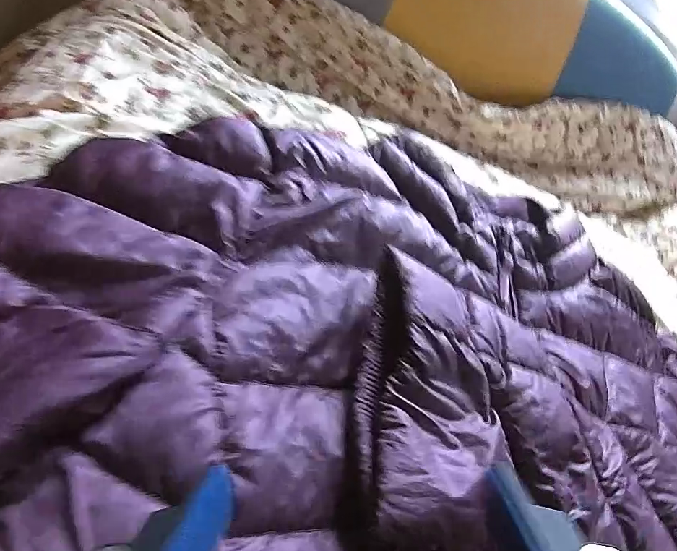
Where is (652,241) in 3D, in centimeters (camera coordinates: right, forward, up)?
(71.6, 84.0, 11.2)

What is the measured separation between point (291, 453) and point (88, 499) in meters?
0.065

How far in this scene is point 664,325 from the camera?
0.999 ft

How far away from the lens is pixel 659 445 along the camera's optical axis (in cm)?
19.0

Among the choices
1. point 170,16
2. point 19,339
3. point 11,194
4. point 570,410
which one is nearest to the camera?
point 19,339

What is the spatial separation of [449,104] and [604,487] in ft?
2.387

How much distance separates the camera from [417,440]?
0.448 ft

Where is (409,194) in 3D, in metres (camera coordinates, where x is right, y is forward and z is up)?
(0.042, 0.265, 0.050)

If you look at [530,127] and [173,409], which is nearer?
[173,409]

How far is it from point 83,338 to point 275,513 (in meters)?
0.080

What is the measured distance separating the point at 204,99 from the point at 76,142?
0.248 m

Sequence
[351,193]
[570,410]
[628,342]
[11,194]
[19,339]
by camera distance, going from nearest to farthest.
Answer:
[19,339]
[11,194]
[570,410]
[351,193]
[628,342]

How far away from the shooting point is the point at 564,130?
0.846 m

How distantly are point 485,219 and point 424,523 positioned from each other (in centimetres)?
21.9

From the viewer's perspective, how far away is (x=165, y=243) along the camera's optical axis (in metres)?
0.165

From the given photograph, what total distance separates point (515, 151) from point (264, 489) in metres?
0.887

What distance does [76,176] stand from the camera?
172 mm

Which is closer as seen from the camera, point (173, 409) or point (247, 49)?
point (173, 409)

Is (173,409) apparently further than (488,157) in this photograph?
No

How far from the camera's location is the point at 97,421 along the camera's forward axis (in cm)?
11.7

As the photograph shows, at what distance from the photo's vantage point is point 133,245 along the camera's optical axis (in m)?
0.157

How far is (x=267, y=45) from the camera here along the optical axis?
2.388 ft

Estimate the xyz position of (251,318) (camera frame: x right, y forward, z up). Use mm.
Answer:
(-32, 160, -15)
